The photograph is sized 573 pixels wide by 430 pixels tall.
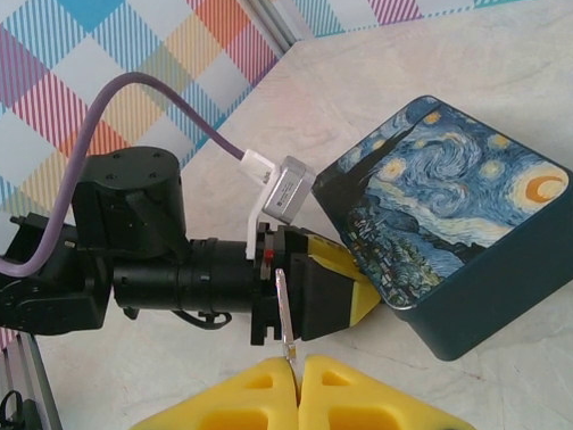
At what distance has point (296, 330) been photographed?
12.97 inches

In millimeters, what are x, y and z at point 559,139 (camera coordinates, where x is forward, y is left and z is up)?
(361, -224, 62)

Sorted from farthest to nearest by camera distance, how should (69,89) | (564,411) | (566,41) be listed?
(69,89) > (566,41) > (564,411)

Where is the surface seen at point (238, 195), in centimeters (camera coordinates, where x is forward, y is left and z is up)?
(62.1, 6.7, 2.8)

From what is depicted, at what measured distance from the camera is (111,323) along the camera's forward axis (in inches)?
23.54

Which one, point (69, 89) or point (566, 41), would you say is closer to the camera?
point (566, 41)

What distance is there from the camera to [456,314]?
267 mm

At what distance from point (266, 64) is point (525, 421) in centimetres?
83.5

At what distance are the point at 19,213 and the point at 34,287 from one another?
0.50m

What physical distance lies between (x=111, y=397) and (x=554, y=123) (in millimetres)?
520

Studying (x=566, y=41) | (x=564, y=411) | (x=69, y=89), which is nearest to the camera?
(x=564, y=411)

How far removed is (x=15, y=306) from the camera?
0.31 meters

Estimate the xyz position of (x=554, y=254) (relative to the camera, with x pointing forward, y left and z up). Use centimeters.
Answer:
(26.5, -16.1, -2.4)

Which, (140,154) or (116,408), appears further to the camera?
(116,408)

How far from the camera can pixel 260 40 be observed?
3.019 feet

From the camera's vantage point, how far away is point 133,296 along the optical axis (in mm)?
331

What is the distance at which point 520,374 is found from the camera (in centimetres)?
26.8

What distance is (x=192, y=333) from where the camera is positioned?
481mm

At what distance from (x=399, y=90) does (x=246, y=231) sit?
0.26m

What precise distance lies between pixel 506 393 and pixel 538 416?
0.02 m

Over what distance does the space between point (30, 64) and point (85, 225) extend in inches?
21.17

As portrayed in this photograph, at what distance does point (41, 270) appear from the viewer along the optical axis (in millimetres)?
306

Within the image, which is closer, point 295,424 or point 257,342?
point 295,424
